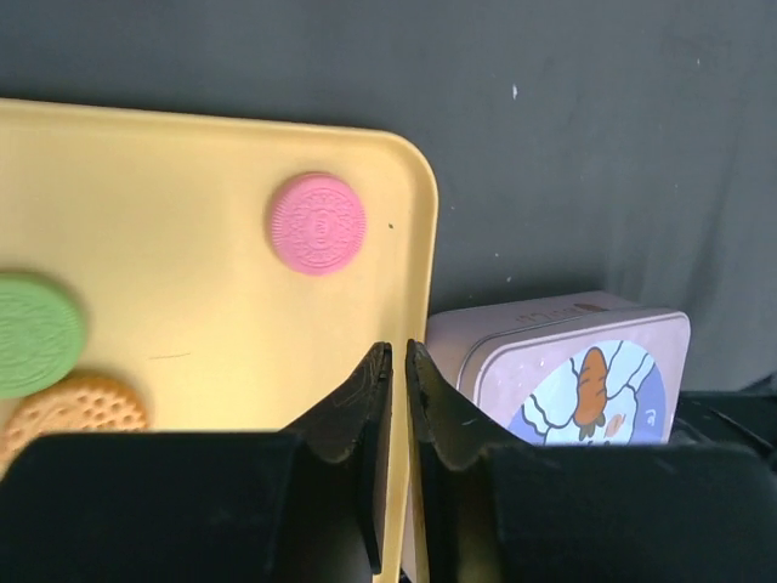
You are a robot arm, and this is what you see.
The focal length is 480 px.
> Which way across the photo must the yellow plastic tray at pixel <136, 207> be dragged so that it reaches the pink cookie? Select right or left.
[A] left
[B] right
B
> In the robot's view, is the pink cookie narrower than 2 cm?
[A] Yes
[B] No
B
